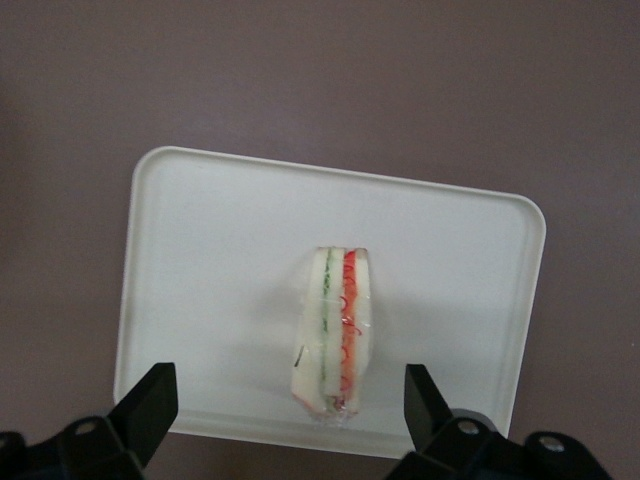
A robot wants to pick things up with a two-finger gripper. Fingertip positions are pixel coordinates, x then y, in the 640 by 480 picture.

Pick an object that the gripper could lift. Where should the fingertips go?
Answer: [[286, 324], [381, 337]]

